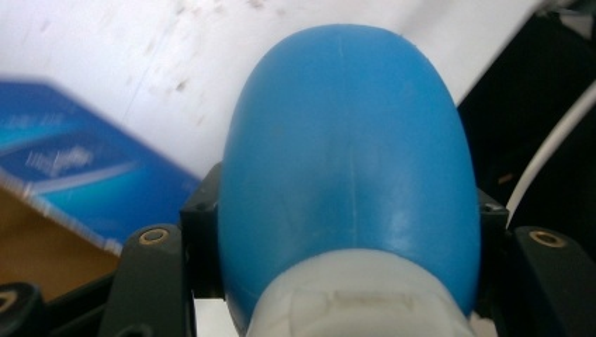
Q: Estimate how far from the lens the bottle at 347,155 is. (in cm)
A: roughly 6.6 centimeters
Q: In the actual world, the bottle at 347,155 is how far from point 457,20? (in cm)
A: roughly 31.0 centimeters
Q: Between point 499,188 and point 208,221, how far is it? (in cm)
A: roughly 46.5 centimeters
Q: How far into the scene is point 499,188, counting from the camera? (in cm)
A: roughly 42.5 centimeters
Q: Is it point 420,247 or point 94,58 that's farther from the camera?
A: point 94,58
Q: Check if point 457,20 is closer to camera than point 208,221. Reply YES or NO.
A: NO
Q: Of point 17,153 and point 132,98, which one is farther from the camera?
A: point 132,98
